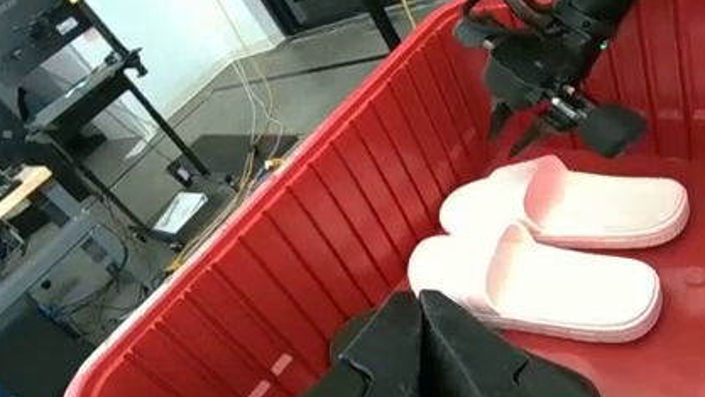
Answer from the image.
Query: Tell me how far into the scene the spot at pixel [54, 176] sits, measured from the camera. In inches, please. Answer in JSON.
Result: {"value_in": 115.6}
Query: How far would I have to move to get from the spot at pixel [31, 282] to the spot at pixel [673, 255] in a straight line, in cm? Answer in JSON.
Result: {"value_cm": 279.7}
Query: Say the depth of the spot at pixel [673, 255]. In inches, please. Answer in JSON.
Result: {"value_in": 19.3}
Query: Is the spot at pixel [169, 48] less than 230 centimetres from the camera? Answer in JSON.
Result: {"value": false}
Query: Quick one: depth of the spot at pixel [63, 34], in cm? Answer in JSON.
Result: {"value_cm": 286.5}
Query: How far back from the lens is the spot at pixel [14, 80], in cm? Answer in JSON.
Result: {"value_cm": 282.0}
